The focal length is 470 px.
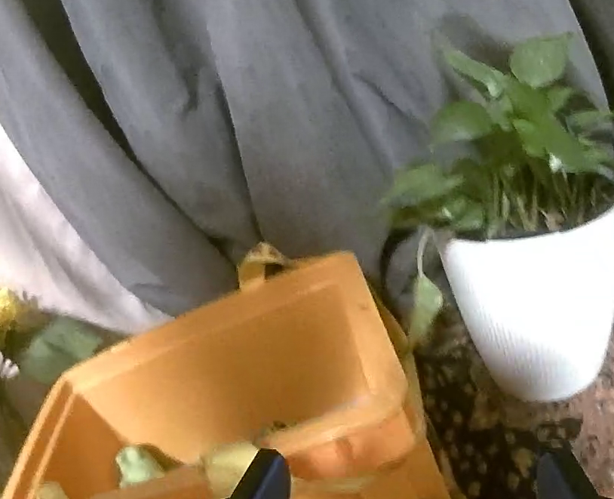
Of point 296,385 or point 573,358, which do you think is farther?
point 296,385

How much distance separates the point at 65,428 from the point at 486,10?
470 millimetres

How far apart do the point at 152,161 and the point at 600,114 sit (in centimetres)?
37.6

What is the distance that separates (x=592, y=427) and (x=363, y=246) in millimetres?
255

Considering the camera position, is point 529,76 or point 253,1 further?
point 253,1

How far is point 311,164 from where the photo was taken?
1.262ft

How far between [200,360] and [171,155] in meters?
0.181

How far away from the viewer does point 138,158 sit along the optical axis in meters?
0.408

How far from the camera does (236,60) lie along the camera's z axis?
1.106 ft

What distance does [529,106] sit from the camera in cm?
22.7

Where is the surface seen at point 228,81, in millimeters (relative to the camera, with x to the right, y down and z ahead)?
(-65, -131, 345)

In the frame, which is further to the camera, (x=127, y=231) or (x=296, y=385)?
(x=127, y=231)

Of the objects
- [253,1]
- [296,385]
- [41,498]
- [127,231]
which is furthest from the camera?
[127,231]

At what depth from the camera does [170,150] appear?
404mm

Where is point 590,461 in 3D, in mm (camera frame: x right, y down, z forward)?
(193, 144, 252)

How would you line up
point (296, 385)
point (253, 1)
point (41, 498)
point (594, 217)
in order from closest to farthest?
point (41, 498) → point (594, 217) → point (253, 1) → point (296, 385)

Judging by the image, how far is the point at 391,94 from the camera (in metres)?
0.435

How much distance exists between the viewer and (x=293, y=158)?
1.247 feet

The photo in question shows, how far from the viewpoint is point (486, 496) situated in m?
0.269

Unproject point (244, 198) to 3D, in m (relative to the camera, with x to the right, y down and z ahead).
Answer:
(-0.060, -0.049, 0.441)

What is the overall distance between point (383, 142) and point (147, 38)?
259 mm

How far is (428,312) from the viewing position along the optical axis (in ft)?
0.985

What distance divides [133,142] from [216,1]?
0.476ft
